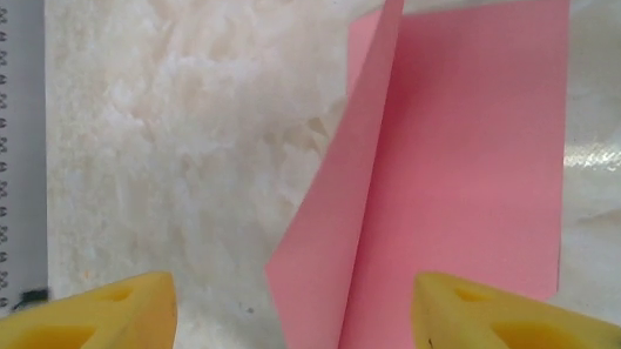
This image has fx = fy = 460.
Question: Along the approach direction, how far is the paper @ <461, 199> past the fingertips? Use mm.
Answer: Approximately 73 millimeters.

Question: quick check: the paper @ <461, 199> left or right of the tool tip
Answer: That's right.

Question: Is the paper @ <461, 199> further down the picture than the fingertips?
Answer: No.

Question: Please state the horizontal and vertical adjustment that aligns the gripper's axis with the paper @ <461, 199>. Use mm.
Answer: Shift 63 millimeters to the right and 29 millimeters down.

